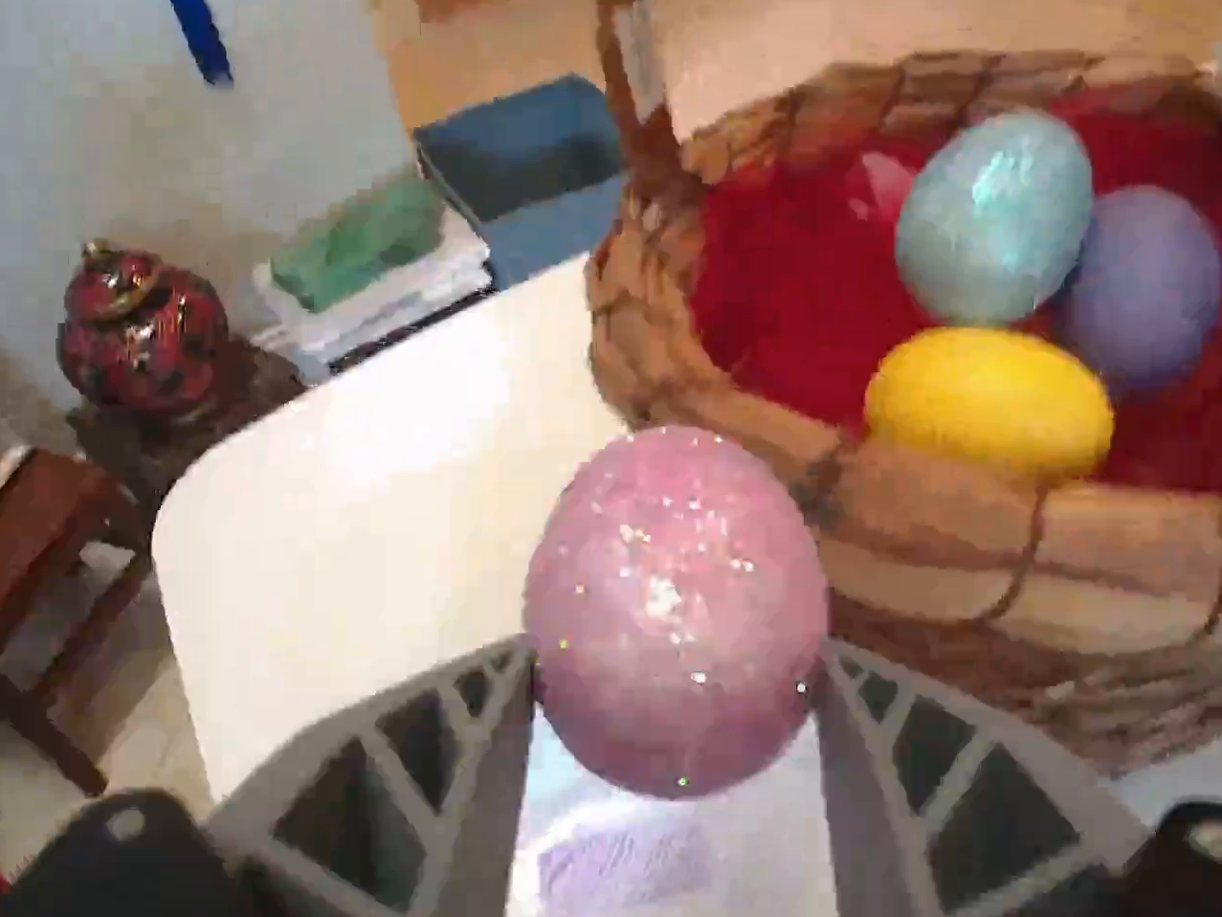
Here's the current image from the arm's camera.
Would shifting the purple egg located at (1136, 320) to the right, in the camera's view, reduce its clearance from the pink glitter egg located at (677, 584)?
no
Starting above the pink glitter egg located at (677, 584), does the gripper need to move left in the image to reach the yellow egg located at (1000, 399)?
no
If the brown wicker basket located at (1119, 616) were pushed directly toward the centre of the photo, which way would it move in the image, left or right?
left
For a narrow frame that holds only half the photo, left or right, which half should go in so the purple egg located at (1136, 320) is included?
right
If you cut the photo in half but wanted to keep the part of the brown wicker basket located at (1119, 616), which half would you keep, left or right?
right
